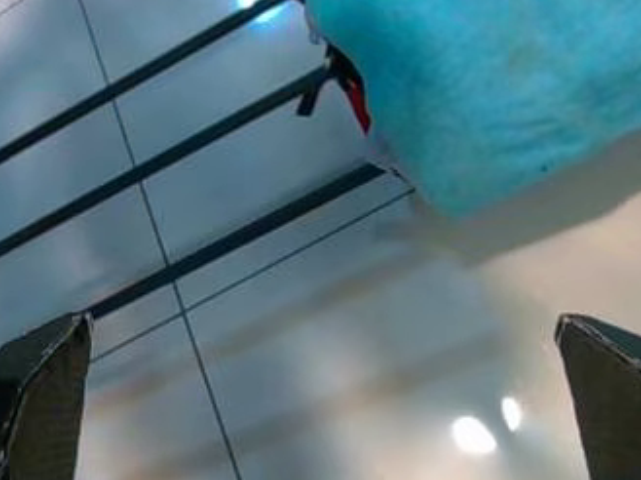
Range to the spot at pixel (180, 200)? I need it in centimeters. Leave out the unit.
83.8

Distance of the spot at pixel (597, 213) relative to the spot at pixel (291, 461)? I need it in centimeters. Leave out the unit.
34.5

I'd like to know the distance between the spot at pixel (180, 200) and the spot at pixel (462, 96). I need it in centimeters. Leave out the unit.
36.7

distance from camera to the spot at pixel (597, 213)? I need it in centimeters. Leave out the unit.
69.5

